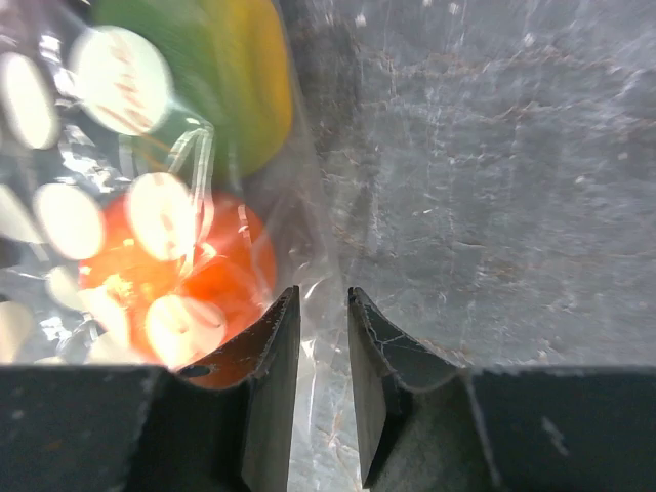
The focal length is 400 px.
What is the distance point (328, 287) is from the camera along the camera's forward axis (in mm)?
188

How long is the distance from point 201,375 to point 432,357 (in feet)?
0.153

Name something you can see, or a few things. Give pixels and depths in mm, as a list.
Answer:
- orange fruit (220, 277): 139 mm

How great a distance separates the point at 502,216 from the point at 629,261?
4.9 centimetres

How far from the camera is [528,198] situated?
156 mm

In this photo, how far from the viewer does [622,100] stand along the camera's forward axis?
0.141 meters

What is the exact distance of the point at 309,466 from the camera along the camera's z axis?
214 mm

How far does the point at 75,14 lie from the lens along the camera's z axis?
0.364ft

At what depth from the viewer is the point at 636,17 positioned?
13.5 cm

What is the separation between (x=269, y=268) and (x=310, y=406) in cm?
8.9

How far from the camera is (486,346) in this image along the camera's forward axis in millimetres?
173

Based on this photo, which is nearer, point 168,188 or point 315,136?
point 168,188

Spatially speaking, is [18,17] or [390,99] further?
[390,99]

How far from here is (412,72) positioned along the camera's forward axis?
159mm

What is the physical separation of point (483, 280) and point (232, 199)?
0.107 m

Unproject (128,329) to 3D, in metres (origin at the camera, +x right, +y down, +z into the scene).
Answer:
(-0.073, 0.030, 0.145)

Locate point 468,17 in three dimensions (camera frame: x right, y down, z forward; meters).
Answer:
(0.053, -0.086, 0.149)

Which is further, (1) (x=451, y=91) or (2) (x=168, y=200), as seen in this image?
(1) (x=451, y=91)
